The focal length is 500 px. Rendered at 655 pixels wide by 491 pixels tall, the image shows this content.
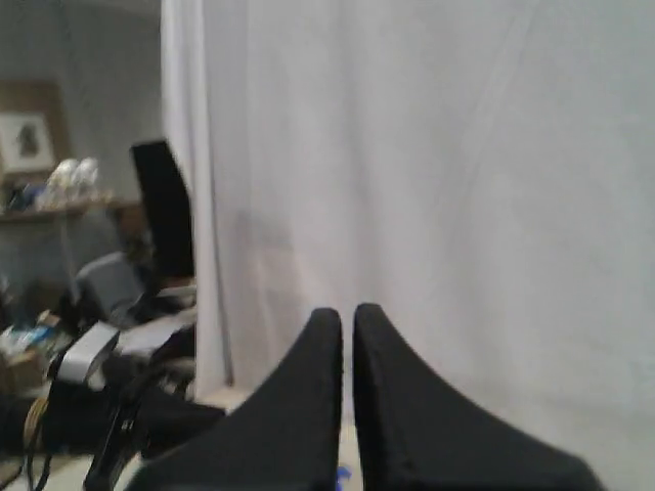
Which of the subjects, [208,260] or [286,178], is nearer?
[286,178]

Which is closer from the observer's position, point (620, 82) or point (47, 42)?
point (620, 82)

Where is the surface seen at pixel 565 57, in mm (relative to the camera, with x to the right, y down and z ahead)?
(249, -174, 532)

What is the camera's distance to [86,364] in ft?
1.653

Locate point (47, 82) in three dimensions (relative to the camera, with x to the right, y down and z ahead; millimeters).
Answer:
(-1907, -975, 3483)

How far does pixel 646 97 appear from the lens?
491 mm

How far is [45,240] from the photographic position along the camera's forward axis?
324.8 cm

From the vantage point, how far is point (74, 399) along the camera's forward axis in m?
0.502

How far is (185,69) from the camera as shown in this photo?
2.950ft

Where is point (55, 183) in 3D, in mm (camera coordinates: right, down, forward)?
(-1745, -266, 3282)

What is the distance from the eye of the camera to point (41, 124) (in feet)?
11.359

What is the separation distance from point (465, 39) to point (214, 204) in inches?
21.70

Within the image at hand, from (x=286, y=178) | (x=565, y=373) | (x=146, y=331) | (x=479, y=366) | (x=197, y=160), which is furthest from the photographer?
(x=146, y=331)

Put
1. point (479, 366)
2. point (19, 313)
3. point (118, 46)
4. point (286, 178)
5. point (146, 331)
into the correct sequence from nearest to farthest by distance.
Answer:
point (479, 366)
point (286, 178)
point (146, 331)
point (19, 313)
point (118, 46)

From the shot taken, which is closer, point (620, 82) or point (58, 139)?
point (620, 82)

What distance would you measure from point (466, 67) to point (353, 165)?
205 mm

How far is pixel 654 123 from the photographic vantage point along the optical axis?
0.490 meters

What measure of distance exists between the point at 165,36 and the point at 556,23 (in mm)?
635

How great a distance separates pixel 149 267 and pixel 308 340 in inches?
81.98

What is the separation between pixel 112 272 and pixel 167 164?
1.959ft

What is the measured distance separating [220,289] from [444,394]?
94.7 centimetres

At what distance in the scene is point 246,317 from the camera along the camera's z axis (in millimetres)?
958

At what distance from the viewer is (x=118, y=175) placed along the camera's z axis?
372.4 cm
